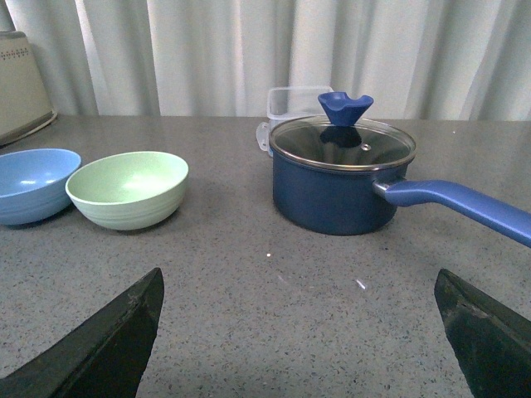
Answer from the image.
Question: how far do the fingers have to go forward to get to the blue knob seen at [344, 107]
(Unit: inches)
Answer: About 12.2 inches

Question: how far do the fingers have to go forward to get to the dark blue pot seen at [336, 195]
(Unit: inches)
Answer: About 8.9 inches

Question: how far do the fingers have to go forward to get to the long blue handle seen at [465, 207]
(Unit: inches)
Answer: About 5.9 inches

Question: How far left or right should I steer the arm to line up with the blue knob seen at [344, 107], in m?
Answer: 0.082 metres right

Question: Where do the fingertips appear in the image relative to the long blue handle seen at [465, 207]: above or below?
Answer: Below

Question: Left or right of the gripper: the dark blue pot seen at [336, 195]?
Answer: Right

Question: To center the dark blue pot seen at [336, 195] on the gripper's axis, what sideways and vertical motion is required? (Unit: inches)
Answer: 2.5 inches right and 3.8 inches down

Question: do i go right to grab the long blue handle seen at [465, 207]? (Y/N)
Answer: Y

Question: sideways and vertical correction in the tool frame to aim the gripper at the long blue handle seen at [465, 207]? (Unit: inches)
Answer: 6.0 inches right and 2.5 inches down

